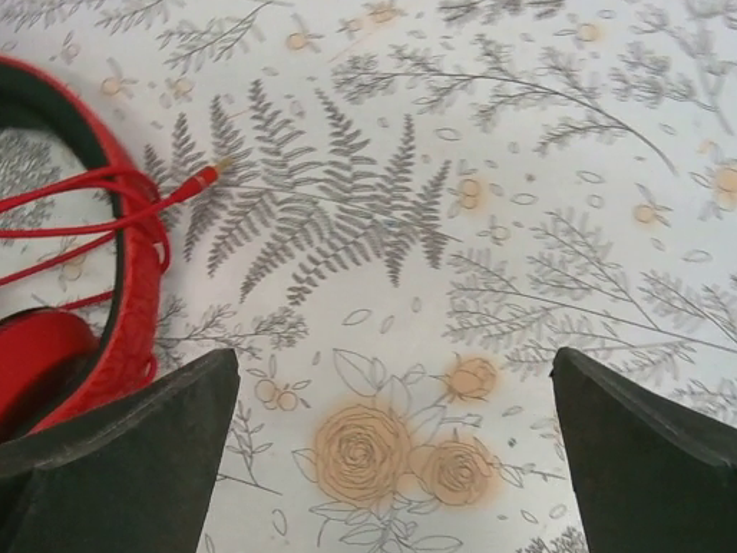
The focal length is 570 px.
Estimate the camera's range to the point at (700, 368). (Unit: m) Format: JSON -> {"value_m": 0.232}
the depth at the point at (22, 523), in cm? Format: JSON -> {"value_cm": 6.7}
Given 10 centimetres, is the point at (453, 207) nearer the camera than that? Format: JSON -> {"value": false}
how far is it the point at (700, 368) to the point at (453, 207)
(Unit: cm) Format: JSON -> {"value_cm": 12.7}
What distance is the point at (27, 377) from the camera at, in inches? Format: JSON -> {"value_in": 7.1}
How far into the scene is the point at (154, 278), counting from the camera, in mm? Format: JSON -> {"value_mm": 221}
